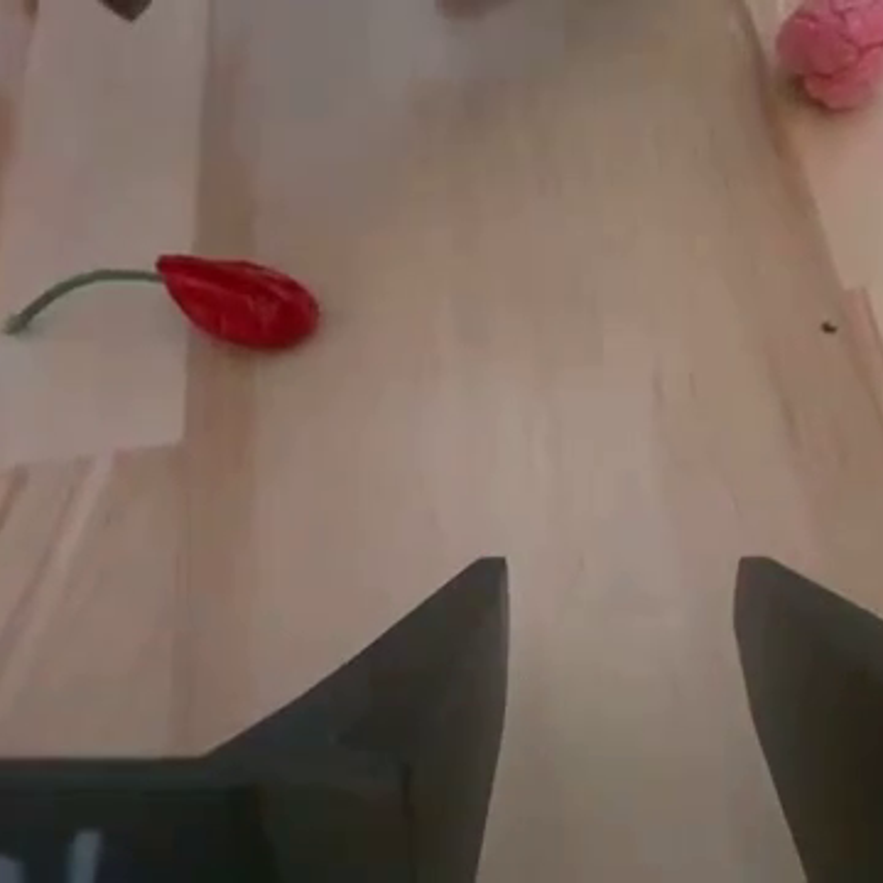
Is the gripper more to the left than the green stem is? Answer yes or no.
No
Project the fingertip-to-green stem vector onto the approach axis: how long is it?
Approximately 81 millimeters
